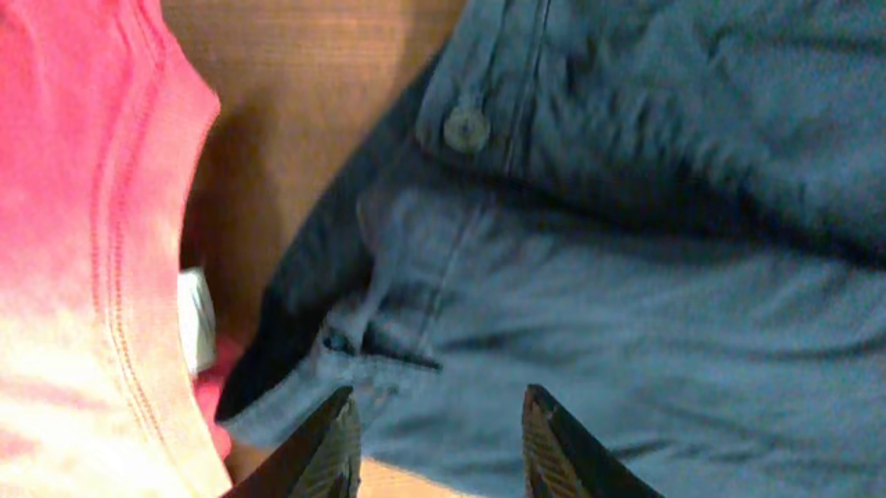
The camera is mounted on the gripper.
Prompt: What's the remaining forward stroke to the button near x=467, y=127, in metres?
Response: 0.116m.

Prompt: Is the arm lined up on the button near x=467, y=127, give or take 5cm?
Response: Yes.

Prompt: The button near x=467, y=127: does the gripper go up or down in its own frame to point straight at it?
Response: Up.

